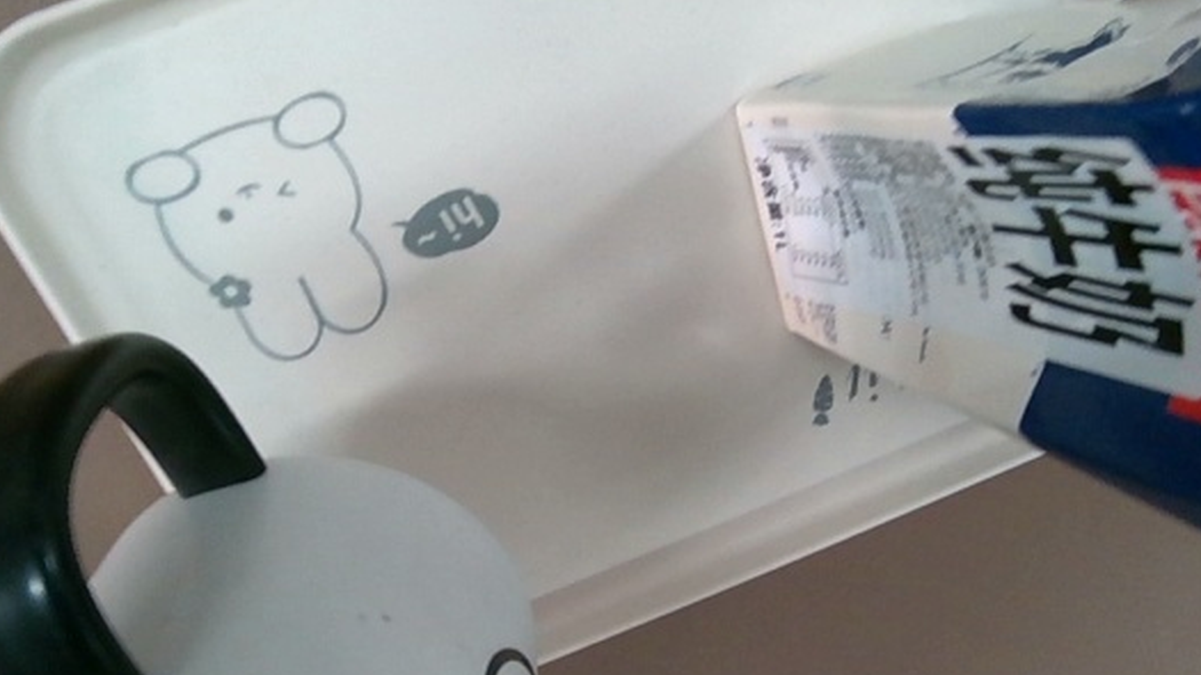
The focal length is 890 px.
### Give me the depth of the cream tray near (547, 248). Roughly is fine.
10 in.

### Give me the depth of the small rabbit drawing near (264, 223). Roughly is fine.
9 in.

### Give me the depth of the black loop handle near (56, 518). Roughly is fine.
4 in.

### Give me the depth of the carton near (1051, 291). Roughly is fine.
7 in.

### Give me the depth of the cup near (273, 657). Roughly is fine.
5 in.

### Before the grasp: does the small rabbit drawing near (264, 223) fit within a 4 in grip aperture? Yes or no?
Yes.

